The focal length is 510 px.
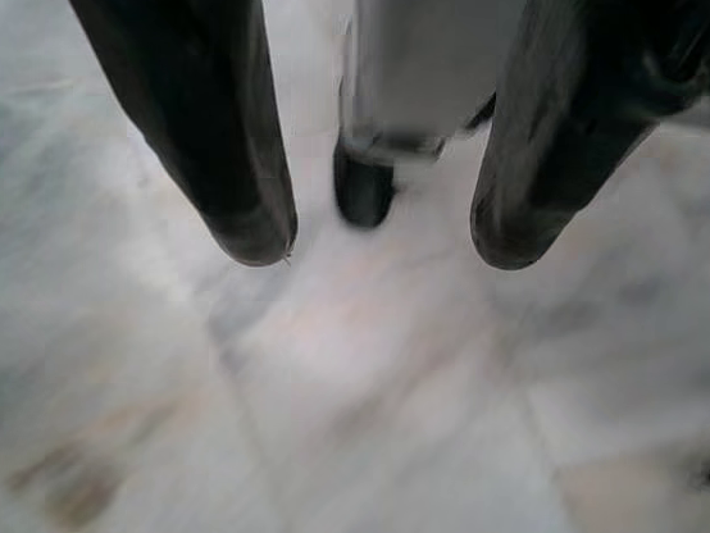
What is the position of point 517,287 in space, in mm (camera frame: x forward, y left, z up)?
(604, -194, -25)

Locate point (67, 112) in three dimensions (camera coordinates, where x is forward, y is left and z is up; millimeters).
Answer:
(589, 326, 175)

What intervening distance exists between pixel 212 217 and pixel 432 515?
576 mm

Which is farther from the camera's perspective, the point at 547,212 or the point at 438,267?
the point at 438,267

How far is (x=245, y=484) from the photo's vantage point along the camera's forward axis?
555 millimetres

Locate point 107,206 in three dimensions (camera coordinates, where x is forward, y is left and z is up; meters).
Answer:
(0.579, 0.278, 0.067)

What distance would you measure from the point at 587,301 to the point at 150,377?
52.1 centimetres

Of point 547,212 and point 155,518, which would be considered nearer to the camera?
point 547,212

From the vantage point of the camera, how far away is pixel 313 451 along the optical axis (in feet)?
1.852

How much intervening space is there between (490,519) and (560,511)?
0.285 ft

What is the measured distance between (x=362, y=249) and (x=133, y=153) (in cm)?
28.2

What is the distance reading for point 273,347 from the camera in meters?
0.575

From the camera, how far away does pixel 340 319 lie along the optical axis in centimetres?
58.5

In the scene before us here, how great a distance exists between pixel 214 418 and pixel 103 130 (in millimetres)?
350

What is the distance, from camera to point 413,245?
603mm

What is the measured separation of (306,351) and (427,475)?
0.199 m

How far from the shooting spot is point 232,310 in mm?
577

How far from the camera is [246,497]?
21.81 inches

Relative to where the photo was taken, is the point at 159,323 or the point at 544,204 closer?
the point at 544,204

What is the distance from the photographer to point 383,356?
58.4 cm

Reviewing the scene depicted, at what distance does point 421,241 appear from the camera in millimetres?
604
